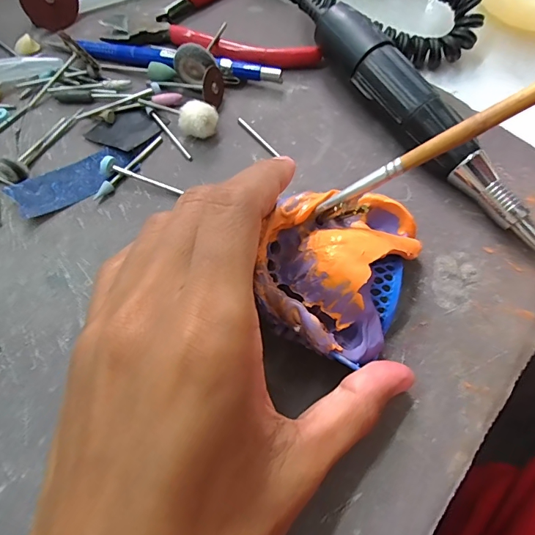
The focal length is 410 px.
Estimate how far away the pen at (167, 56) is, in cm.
22.7
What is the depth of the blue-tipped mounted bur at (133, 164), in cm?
20.4
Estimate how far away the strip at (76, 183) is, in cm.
20.0
